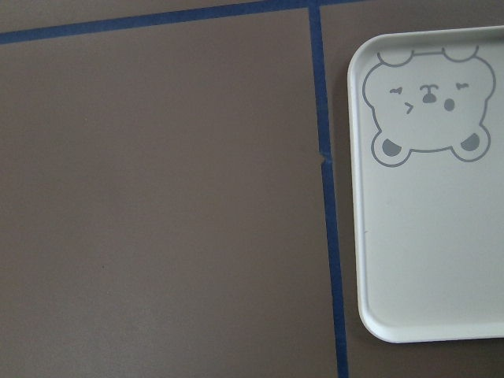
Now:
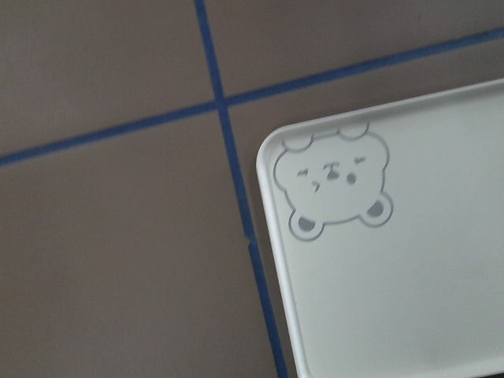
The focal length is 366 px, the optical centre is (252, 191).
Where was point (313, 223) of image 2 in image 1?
[398, 148]
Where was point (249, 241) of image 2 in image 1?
[323, 158]
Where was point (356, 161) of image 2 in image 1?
[458, 86]
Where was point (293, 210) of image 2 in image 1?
[379, 131]
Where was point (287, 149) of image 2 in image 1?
[382, 61]
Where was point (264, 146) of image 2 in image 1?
[359, 53]
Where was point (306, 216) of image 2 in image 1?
[393, 139]
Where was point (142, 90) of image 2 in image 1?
out of view
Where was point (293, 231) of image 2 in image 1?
[375, 153]
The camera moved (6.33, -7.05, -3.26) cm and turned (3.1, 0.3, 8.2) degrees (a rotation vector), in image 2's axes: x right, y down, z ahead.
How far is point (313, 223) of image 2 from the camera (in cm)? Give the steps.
In image 1: (398, 148)
Lens distortion: small
Without the rotation = (398, 148) rotated by (-3.1, -0.3, -8.2) degrees = (389, 148)
Disparity in x = 389 − 313 = 76 px
Pixels from centre = 389 − 252 = 137 px
Depth = (focal length × move right − pixels from centre × move ahead) / disparity = (366 × 6.33 − 137 × (-3.26)) / 76 = (2316.78 − (-446.62)) / 76 = 2763.4 / 76 = 36.4 cm
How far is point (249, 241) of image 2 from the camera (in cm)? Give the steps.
In image 1: (323, 158)
Lens distortion: small
Without the rotation = (323, 158) rotated by (-3.1, -0.3, -8.2) degrees = (317, 168)
Disparity in y = 168 − 241 = -73 px
Pixels from centre = 168 − 191 = -23 px
Depth = (focal length × move down − pixels from centre × move ahead) / disparity = (366 × (-7.05) − (-23) × (-3.26)) / (-73) = (-2580.3 − 74.98) / (-73) = -2655.28 / (-73) = 36.4 cm
